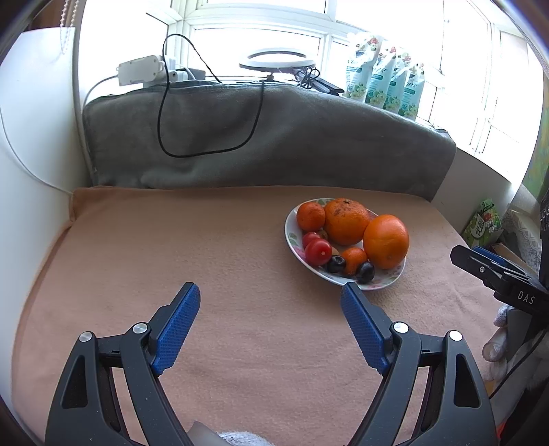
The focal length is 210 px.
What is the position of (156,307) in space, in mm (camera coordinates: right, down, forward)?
(-125, 88, 197)

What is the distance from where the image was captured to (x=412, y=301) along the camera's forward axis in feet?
0.74

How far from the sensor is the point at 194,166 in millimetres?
331

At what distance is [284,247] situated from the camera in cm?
28.8

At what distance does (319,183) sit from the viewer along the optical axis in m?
0.39

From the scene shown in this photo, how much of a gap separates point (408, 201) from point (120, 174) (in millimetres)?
625

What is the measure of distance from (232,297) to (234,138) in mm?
238

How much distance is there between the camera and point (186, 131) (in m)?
0.29

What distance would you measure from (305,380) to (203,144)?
0.34 meters

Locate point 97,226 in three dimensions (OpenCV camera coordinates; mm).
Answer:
(-293, -2, 270)

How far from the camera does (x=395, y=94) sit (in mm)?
430

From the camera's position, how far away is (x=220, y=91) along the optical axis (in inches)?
10.32

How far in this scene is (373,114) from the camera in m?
0.31

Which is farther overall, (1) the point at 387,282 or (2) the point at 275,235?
(2) the point at 275,235

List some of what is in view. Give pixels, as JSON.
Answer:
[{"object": "overexposed window", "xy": [261, 38]}]

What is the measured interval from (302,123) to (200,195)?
212 millimetres

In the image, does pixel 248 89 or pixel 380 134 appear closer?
pixel 248 89

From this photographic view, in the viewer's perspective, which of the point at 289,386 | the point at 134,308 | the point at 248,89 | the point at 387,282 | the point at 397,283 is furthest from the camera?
the point at 248,89
